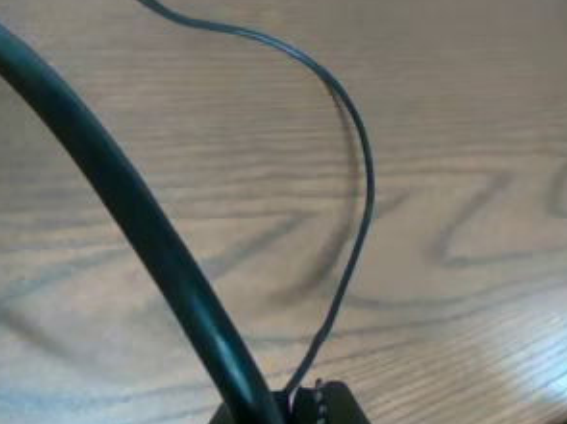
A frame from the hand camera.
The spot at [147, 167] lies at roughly 33.1 centimeters from the camera.
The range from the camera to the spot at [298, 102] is 38.9 centimeters.
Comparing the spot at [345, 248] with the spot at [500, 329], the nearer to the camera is the spot at [345, 248].
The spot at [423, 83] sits 45.0 centimeters from the camera.
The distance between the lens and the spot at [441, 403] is 41.0 centimeters.
